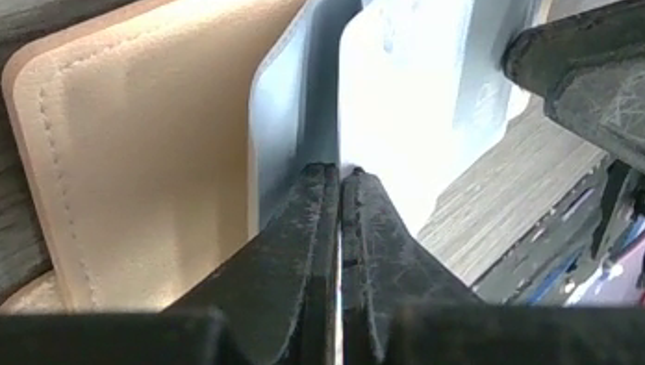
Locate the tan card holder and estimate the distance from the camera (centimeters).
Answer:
[156,108], 12.0 centimeters

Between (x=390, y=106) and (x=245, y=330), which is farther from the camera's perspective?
(x=390, y=106)

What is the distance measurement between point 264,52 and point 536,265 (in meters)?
0.287

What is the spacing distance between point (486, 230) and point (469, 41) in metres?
0.132

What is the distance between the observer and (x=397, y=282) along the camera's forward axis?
9.1cm

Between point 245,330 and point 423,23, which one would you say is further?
point 423,23

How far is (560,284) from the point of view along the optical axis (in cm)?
43.6

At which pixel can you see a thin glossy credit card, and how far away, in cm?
(397,108), 16.4 cm

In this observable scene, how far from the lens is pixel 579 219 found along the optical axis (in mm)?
416

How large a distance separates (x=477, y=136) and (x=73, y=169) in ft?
0.413

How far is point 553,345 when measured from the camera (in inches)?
1.33

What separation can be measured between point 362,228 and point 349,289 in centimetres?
2.1

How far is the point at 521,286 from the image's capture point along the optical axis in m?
0.384

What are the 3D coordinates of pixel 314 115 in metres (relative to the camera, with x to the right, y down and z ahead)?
(-0.001, -0.012, 0.142)

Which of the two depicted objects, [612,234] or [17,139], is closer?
[17,139]

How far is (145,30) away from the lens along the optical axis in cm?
11.1

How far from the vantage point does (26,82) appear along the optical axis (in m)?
0.101

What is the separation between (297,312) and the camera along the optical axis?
0.081 metres

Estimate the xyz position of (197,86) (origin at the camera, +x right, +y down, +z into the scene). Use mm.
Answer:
(-19, -15, 124)
